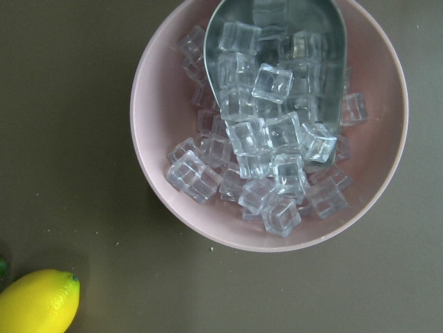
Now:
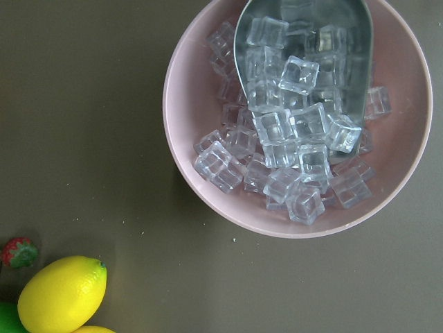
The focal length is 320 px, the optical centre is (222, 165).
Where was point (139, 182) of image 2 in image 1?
[113, 191]
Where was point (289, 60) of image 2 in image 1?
[262, 68]
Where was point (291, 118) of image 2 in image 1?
[265, 128]
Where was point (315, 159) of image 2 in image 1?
[290, 170]
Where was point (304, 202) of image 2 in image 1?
[279, 214]
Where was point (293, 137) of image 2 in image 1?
[267, 146]
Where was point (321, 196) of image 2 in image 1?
[297, 206]
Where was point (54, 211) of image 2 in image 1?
[23, 222]
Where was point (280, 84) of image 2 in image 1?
[253, 93]
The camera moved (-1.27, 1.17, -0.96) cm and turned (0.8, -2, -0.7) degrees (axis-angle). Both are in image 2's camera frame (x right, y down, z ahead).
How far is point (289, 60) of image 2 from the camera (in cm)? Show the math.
Match in image 1: (262, 68)
Lens distortion: small
Corrected for the turn = (262, 68) rotated by (-0.8, 2, 0.7) degrees = (274, 73)
Parallax in x = 274 - 289 = -15 px
Pixels from centre = 274 - 222 = 52 px
Depth = (focal length * move right - pixels from centre * move ahead) / parallax = (320 * (-1.27) - 52 * (-0.96)) / (-15) = (-406.4 - (-49.92)) / (-15) = -356.48 / (-15) = 23.8 cm
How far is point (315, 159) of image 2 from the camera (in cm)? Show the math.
Match in image 1: (290, 170)
Lens distortion: small
Corrected for the turn = (290, 170) rotated by (-0.8, 2, 0.7) degrees = (302, 175)
Parallax in y = 175 - 159 = 16 px
Pixels from centre = 175 - 165 = 10 px
Depth = (focal length * move down - pixels from centre * move ahead) / parallax = (320 * 1.17 - 10 * (-0.96)) / 16 = (374.4 - (-9.6)) / 16 = 384 / 16 = 24.0 cm
